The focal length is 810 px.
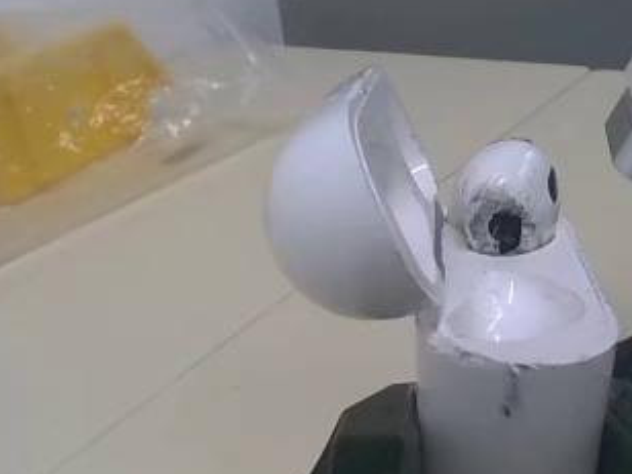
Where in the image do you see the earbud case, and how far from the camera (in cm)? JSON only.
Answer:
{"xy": [509, 366], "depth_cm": 7.1}

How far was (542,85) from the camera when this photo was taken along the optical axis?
59.5 cm

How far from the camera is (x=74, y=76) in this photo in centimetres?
51.2

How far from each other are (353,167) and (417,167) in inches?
0.50

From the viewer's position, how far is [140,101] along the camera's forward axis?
1.759 ft

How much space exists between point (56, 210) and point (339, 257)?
1.423 feet

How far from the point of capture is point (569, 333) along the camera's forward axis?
2.87 inches

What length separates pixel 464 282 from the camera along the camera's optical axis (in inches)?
3.04

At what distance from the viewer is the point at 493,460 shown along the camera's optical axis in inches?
2.98

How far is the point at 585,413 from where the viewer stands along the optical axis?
0.245 ft

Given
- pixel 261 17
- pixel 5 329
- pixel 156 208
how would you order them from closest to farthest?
pixel 5 329 < pixel 156 208 < pixel 261 17

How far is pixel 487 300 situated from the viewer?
0.248 ft

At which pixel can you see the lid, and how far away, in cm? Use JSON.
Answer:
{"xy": [347, 191], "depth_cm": 7.3}

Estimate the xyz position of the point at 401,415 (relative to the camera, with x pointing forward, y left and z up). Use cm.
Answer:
(8.4, -0.9, -1.9)

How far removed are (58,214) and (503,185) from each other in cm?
43.0

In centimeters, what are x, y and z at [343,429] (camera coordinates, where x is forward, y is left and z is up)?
(8.4, -0.3, -2.0)

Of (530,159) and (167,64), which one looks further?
(167,64)

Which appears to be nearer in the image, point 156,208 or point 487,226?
point 487,226
